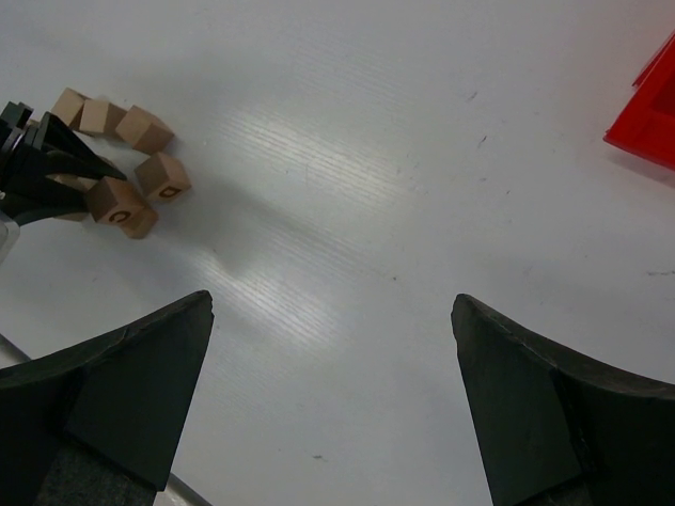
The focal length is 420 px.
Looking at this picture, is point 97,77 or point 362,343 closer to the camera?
point 362,343

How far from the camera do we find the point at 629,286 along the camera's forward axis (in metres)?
0.277

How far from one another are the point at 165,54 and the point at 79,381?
0.411 metres

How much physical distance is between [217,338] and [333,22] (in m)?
0.290

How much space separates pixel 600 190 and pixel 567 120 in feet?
0.183

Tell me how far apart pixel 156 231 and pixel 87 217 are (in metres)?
0.086

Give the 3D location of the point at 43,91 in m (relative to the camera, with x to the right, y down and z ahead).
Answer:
(-0.317, -0.174, 0.452)

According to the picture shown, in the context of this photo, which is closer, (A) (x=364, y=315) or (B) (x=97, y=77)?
(A) (x=364, y=315)

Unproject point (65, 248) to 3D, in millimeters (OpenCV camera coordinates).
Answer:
(-277, -5, 429)

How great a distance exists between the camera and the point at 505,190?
1.000 ft

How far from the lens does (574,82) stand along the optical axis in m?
0.294

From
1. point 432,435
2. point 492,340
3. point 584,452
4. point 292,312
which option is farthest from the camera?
point 292,312

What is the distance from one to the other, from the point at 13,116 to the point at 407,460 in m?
0.387

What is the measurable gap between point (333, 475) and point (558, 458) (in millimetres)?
295

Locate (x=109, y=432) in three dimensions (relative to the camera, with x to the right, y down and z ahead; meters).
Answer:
(-0.047, 0.037, 0.087)

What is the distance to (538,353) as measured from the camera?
0.294 feet

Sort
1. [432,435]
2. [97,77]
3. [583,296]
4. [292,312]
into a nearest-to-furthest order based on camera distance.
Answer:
1. [583,296]
2. [432,435]
3. [292,312]
4. [97,77]

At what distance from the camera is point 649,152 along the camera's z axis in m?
0.252

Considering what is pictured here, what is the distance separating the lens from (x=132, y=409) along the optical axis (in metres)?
0.096

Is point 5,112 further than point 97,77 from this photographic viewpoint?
No

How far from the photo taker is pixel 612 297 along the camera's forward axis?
28.0 centimetres

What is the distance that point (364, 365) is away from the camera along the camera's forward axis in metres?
0.329

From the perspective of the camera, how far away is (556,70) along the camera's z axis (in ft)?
0.979
